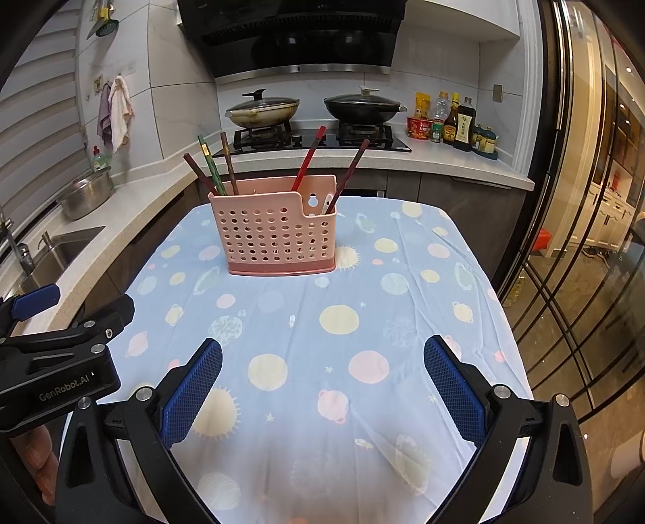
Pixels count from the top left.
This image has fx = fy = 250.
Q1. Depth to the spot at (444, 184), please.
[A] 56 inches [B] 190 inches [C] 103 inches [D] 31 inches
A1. D

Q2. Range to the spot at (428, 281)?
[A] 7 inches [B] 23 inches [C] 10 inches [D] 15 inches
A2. D

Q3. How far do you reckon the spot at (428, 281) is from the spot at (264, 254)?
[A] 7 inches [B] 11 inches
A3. B

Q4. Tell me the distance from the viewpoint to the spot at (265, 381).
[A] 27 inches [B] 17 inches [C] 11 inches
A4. C

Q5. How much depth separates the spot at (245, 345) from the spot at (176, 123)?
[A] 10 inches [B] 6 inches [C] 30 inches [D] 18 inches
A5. D

